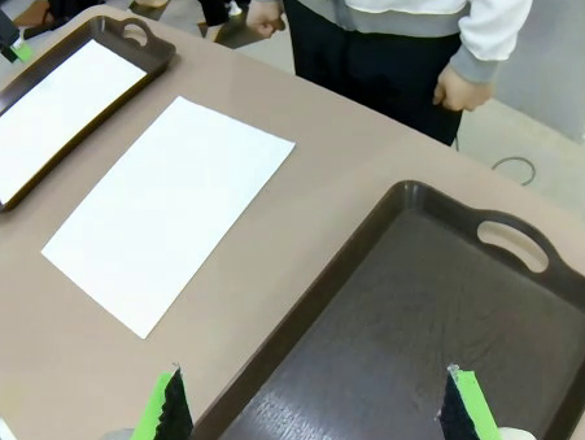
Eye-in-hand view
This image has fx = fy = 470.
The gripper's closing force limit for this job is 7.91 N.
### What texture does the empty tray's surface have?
It has a faint, streaky texture like wood grain.

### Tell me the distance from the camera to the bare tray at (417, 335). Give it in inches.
16.9

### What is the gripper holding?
The gripper isn't holding anything.

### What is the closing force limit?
The closing force limit is 7.91 N.

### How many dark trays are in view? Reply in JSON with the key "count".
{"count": 2}

